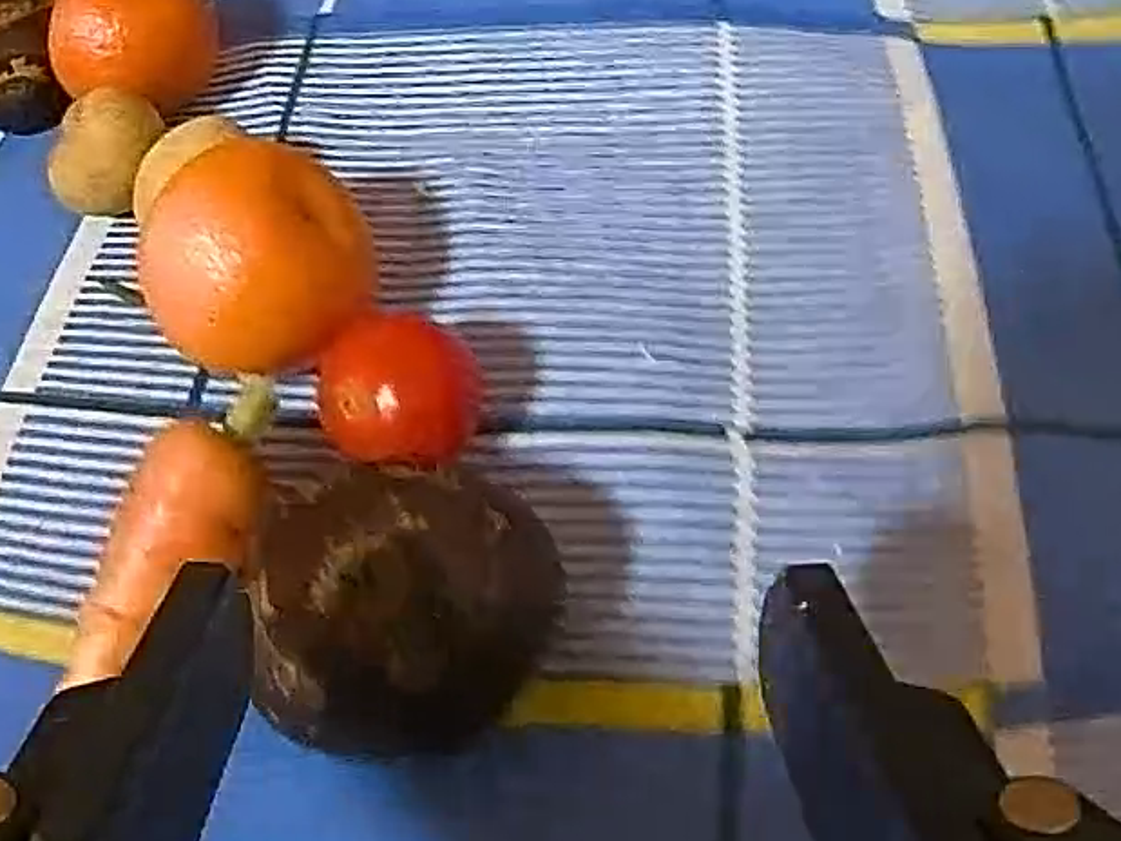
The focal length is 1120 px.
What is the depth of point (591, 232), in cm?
20.8
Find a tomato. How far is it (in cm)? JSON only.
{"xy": [401, 392], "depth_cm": 16.5}
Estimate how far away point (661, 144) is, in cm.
22.1
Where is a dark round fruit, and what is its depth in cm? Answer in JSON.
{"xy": [401, 595], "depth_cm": 13.9}
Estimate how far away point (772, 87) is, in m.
0.229
